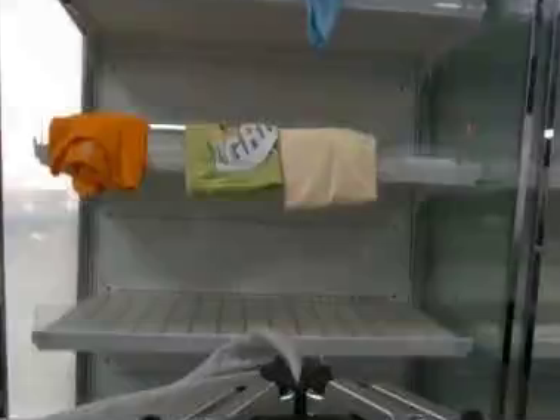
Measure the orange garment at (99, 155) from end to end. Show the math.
Physical size ≈ 18.4 cm
Edge pixels: (49, 155), (147, 155)
Size in pixels = 147 − 49 = 98 px
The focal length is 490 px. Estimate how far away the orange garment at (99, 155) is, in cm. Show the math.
Depth = focal length × physical size ÷ size in pixels = 490 × 18.4 ÷ 98 = 92.0 cm
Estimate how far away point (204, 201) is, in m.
1.332
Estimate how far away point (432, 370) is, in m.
1.315
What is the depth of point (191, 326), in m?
1.051
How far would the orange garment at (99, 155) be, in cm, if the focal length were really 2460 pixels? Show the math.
Depth = focal length × physical size ÷ size in pixels = 2460 × 18.4 ÷ 98 = 461.9 cm
